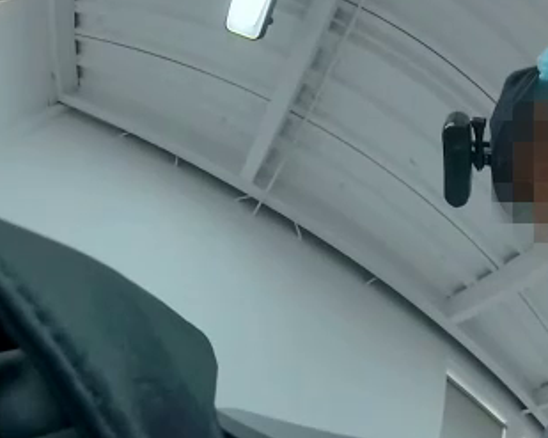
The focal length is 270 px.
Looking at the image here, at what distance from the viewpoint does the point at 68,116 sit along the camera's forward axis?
1.989 meters

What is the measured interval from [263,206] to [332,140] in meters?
0.734

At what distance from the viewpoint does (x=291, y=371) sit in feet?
4.545

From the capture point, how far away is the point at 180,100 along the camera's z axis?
1991 mm

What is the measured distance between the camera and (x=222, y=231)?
1.858 meters

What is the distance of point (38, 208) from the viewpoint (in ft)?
4.240

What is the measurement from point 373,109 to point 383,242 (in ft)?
3.184

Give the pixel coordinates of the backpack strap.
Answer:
(100, 343)

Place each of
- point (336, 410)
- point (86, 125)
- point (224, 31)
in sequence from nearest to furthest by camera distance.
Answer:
point (336, 410) → point (224, 31) → point (86, 125)

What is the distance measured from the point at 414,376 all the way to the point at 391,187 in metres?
1.389

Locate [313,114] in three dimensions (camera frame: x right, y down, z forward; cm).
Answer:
(26.8, -68.0, 181.3)

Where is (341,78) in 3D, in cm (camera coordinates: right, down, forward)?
(43.0, -84.3, 164.7)

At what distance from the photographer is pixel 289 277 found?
1850mm

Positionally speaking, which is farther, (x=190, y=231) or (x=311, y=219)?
(x=311, y=219)

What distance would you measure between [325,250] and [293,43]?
1.474 meters

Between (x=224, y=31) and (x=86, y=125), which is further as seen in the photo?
(x=86, y=125)

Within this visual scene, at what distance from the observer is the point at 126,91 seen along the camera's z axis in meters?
2.027

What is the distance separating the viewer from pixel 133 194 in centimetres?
172.9
